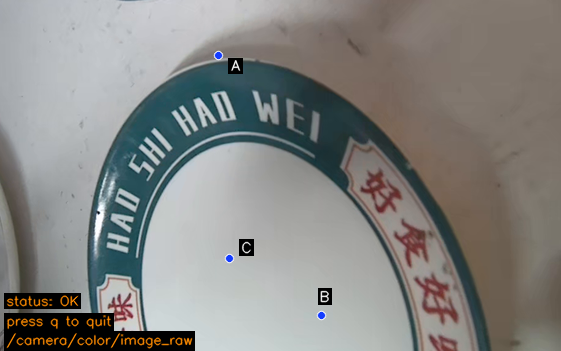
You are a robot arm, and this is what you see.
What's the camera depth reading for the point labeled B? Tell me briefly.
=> Close to 152mm.
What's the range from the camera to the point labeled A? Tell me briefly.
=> Approximately 172mm.
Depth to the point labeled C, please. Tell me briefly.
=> 177mm from the camera.
